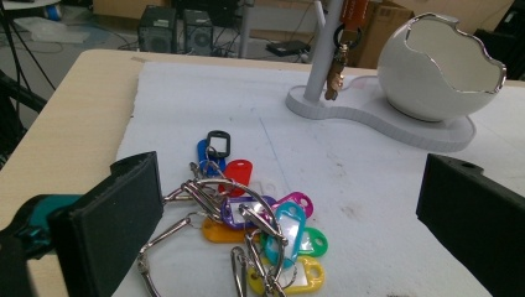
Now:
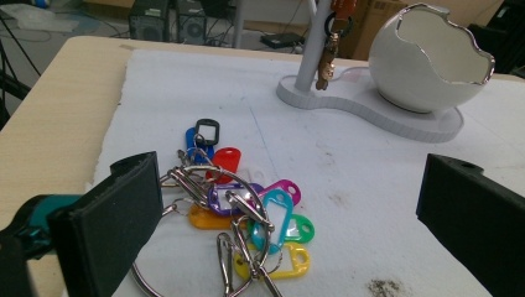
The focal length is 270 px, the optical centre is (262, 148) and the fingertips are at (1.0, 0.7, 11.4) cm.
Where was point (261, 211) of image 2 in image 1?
[274, 224]
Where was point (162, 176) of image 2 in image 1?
[175, 188]
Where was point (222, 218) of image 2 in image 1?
[235, 232]
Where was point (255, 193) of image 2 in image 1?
[267, 205]
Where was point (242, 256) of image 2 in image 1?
[256, 271]
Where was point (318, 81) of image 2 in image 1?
[327, 91]
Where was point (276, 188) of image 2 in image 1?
[289, 201]
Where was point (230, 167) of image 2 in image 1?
[242, 180]
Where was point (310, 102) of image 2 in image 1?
[319, 112]
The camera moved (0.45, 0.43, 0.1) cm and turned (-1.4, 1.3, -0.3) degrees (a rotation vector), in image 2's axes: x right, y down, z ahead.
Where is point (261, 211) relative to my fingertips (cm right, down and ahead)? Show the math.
Same point in image 1: (274, 224)
Lens distortion: small
Corrected for the turn = (274, 224) rotated by (1.4, -1.3, 0.3) degrees = (267, 217)
Disparity in x = 267 − 261 = 6 px, too small to triangulate
Depth by eye ≈ 18.0 cm
Right of the camera = (x − centre x) × depth / focal length = (261 − 262) × 18.0 / 270 = -0.1 cm
Down from the camera = (y − centre y) × depth / focal length = (211 − 148) × 18.0 / 270 = 4.2 cm
Offset = (right, down, depth) − fingertips = (-0.1, 4.2, 18.0) − (1.0, 0.7, 11.4) = (-1.1, 3.5, 6.6) cm
Would closing now pinch that exact spot? no
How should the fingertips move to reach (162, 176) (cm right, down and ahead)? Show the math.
Same point in image 1: (175, 188)
Lens distortion: small
Corrected for the turn = (175, 188) rotated by (1.4, -1.3, 0.3) degrees = (168, 181)
Disparity in x = 168 − 162 = 6 px, too small to triangulate
Depth by eye ≈ 18.5 cm
Right of the camera = (x − centre x) × depth / focal length = (162 − 262) × 18.5 / 270 = -6.9 cm
Down from the camera = (y − centre y) × depth / focal length = (176 − 148) × 18.5 / 270 = 1.9 cm
Offset = (right, down, depth) − fingertips = (-6.9, 1.9, 18.5) − (1.0, 0.7, 11.4) = (-7.9, 1.2, 7.1) cm
Would closing now pinch that exact spot? no
